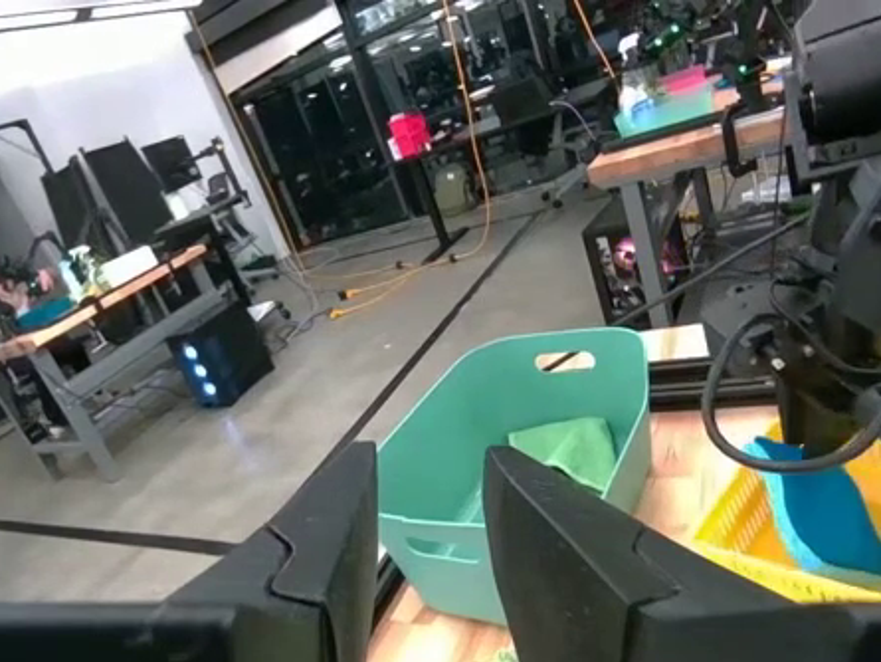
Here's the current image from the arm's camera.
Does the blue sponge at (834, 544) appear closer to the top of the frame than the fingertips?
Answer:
no
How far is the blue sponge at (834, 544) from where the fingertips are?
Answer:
41.6 cm
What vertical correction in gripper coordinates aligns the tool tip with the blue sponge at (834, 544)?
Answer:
down: 19.0 cm
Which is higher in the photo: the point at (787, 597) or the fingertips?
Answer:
the fingertips
